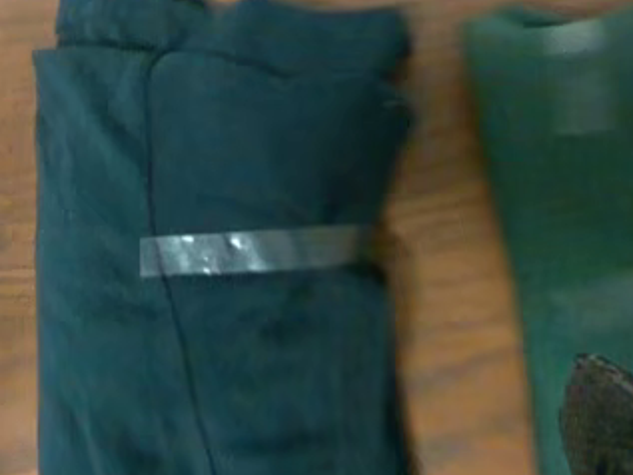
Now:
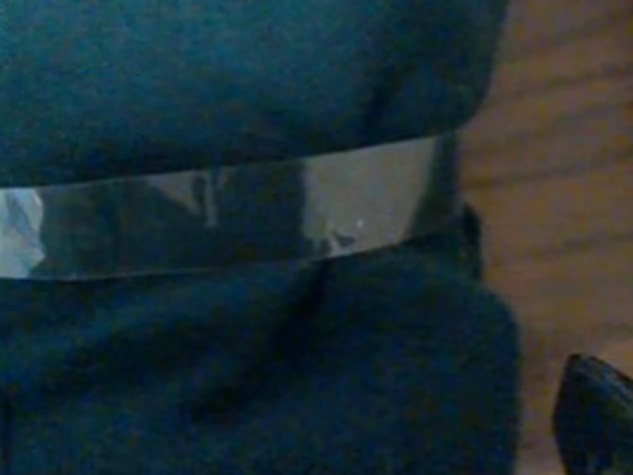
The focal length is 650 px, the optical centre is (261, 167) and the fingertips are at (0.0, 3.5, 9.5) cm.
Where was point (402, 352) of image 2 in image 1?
[342, 314]
